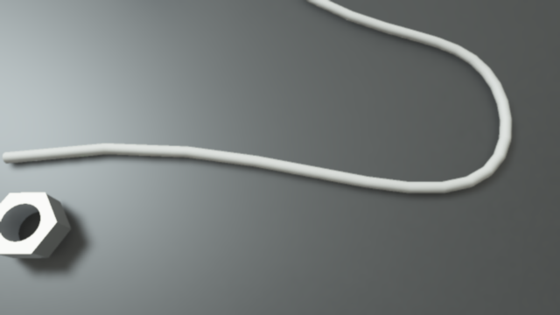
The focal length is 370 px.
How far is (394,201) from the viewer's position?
9.00 inches

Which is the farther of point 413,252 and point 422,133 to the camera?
point 422,133

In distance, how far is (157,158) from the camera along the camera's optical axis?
0.23 metres

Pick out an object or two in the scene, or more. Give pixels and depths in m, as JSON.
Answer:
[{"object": "nut", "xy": [47, 229], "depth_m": 0.196}]

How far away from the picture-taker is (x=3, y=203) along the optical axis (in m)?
0.20

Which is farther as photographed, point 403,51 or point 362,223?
point 403,51

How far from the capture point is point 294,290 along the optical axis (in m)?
0.21

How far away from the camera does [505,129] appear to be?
24.5cm

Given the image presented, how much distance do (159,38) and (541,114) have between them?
272 mm

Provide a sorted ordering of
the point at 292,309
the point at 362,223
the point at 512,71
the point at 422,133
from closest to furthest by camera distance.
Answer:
1. the point at 292,309
2. the point at 362,223
3. the point at 422,133
4. the point at 512,71

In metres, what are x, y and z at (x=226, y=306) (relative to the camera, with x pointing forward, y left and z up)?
(0.201, 0.029, -0.080)

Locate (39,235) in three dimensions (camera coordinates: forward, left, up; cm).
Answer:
(19.5, 12.5, -4.1)

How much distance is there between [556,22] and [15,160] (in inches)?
15.50

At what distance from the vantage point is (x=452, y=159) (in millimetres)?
242

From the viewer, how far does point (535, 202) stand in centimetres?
23.3

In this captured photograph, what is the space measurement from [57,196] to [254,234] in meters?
0.12

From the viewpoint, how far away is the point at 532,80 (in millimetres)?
269

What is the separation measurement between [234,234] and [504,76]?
220 mm
